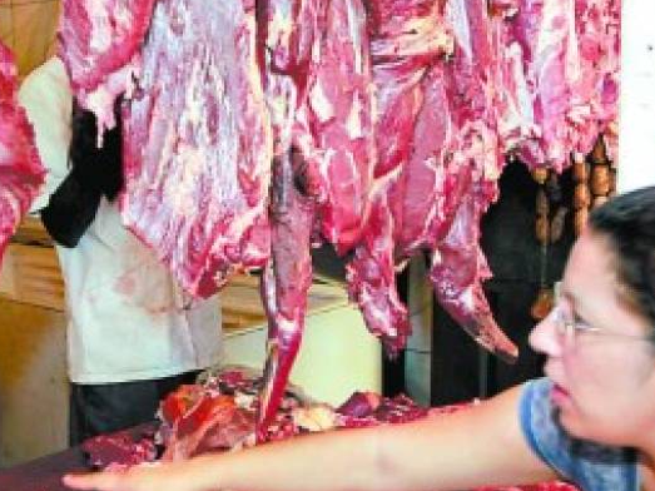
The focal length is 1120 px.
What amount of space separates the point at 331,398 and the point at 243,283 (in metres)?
0.72

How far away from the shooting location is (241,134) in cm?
239

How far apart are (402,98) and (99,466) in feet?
4.19

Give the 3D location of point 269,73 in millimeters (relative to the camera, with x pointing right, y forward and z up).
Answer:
(-133, 2561, 388)

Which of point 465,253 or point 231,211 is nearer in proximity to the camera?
point 231,211

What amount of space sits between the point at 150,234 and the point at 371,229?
0.67 metres

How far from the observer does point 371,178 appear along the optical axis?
2.79m

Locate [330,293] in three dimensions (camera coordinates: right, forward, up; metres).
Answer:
(0.01, 5.47, -0.24)

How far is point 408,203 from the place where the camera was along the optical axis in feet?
9.93

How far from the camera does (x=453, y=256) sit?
323 cm

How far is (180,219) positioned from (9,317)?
148 inches

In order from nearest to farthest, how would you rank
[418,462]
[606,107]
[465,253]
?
[418,462], [465,253], [606,107]

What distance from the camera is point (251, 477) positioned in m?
2.27

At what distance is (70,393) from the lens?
538 centimetres

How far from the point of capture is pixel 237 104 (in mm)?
2381

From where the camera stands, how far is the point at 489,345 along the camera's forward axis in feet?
10.7

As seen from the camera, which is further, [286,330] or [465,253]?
[465,253]

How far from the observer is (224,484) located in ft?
7.49

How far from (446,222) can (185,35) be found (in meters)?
1.04

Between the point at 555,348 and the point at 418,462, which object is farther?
the point at 418,462

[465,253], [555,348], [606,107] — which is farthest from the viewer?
[606,107]

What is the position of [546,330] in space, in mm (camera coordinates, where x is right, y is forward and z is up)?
(350, 1836, -137)

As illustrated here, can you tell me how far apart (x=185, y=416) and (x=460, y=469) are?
1.06 metres
